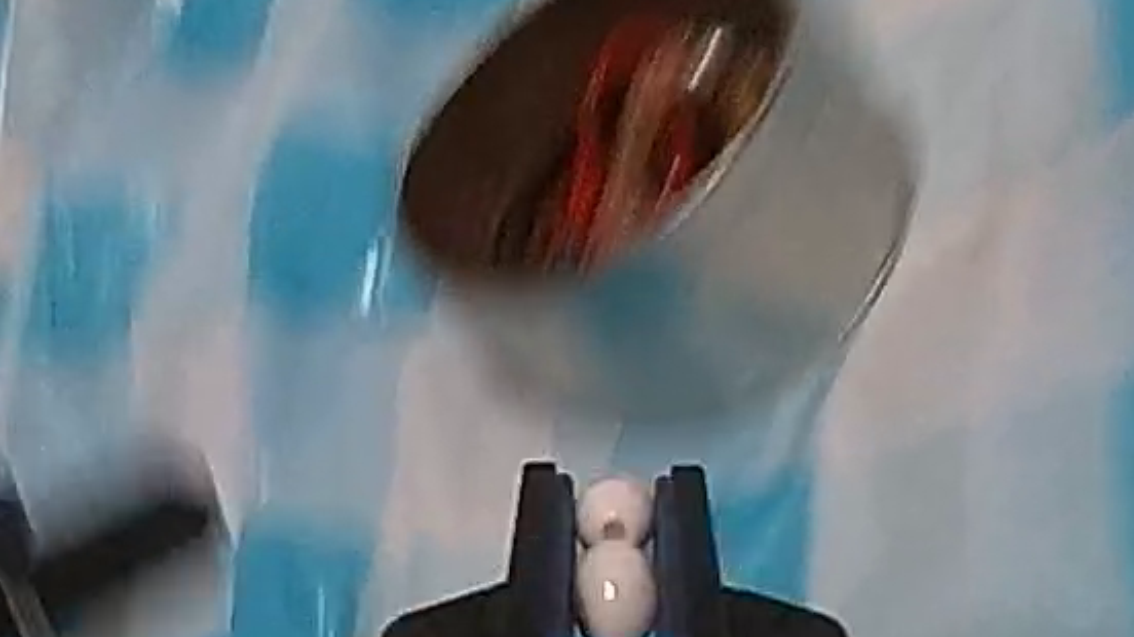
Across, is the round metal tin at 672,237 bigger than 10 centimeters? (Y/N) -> N.
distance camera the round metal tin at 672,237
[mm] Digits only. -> 205
